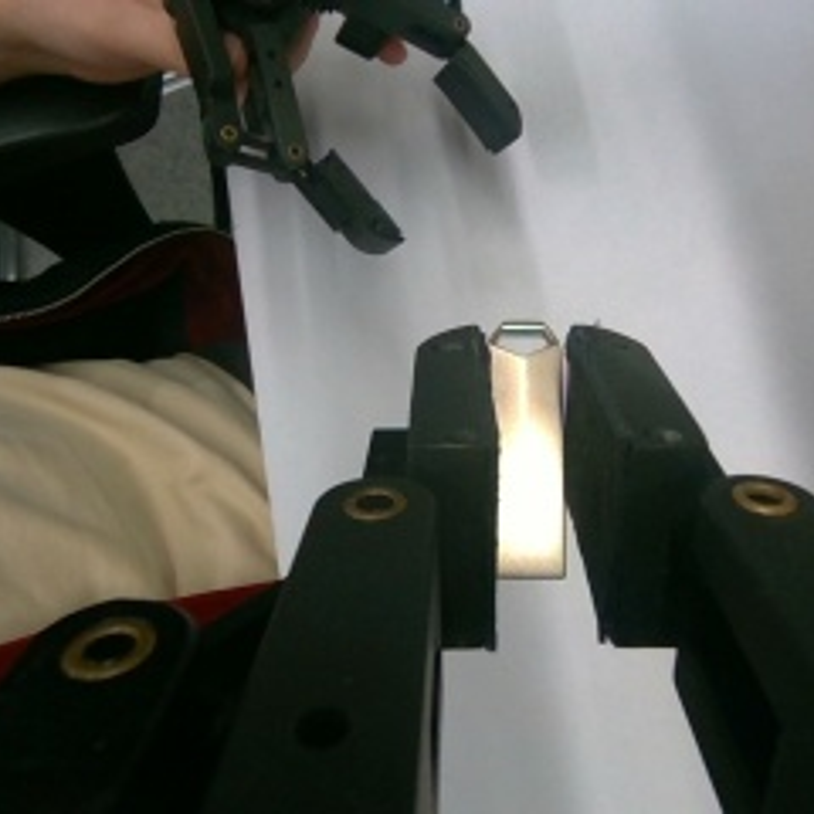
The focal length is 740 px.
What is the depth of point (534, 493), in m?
0.095
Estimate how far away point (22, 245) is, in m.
1.349
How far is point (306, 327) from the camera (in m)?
0.347
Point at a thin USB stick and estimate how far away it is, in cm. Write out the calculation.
Pixel: (530, 459)
Edges: (525, 323), (530, 577)
Size in pixels = √((530 - 525)² + (577 - 323)²) = 254 px
Real size ≈ 3.4 cm
Depth = focal length × real size / size in pixels = 740 × 3.4 / 254 = 9.9 cm
